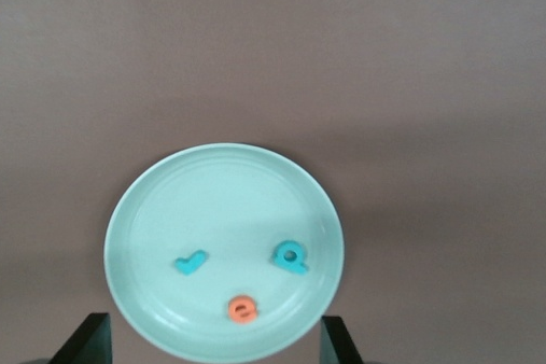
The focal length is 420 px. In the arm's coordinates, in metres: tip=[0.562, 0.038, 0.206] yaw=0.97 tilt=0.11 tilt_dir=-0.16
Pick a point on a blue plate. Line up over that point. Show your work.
Blue plate: pixel (223, 224)
Where the gripper would land: (220, 199)
Gap right in the image: about 0.002 m
Gap up in the image: about -0.023 m
Image right, in the arm's axes = (cos(yaw), sin(yaw)) = (cos(0.97), sin(0.97)) = (0.565, 0.825)
Image up, in the arm's axes = (-sin(yaw), cos(yaw)) = (-0.825, 0.565)
Move = gap right * image right + gap up * image up = 0.002 * (0.565, 0.825) + (-0.023) * (-0.825, 0.565) = (0.020, -0.011) m
Goal = tip + move = (0.562, 0.038) + (0.020, -0.011) = (0.582, 0.027) m
Length of the move = sqrt(0.020^2 + (-0.011)^2) = 0.023 m
Lined up before moving (within 0.02 m)? 0.023 >= 0.02, so no
